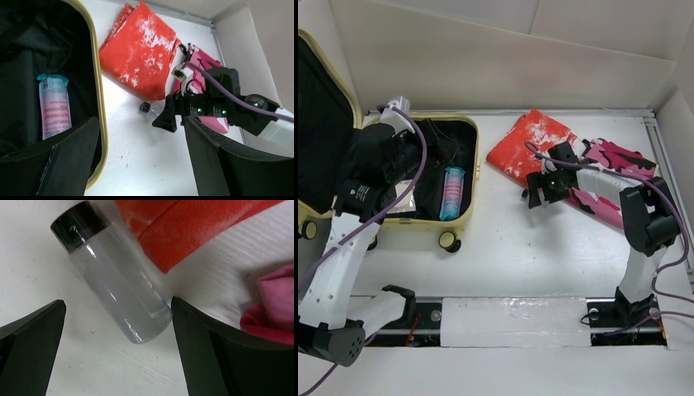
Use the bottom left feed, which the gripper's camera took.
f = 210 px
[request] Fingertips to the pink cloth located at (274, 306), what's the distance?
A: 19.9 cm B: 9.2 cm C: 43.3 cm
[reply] B
